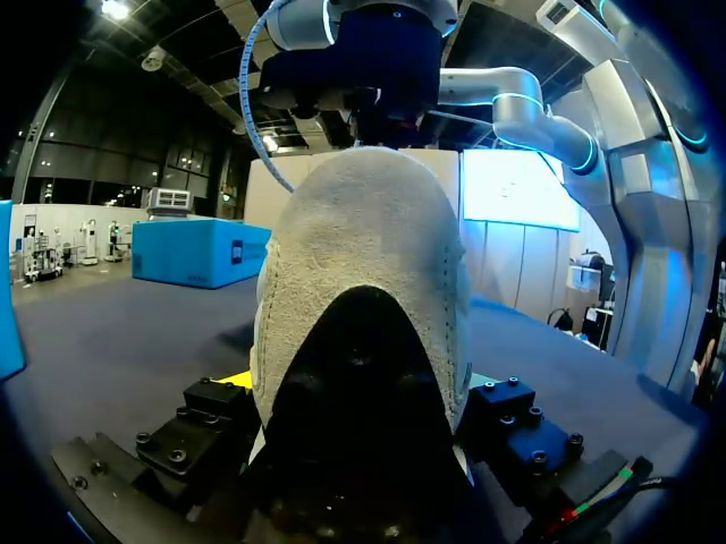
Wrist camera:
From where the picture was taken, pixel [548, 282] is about 6 ft away.
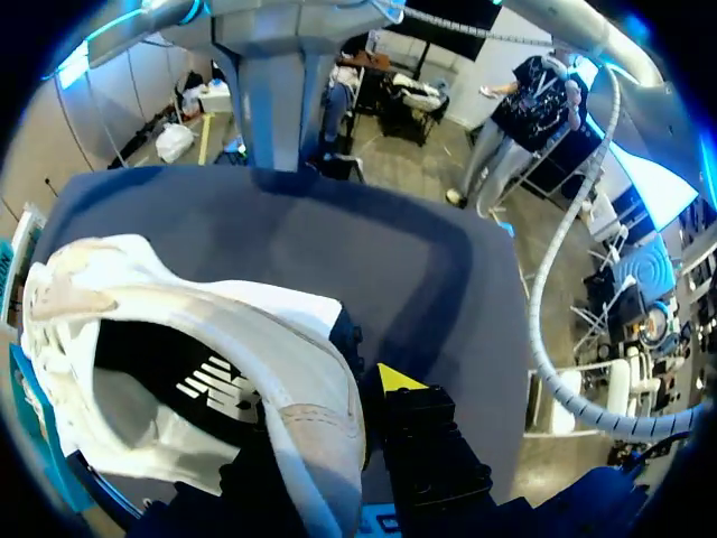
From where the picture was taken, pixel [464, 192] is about 5 ft away.
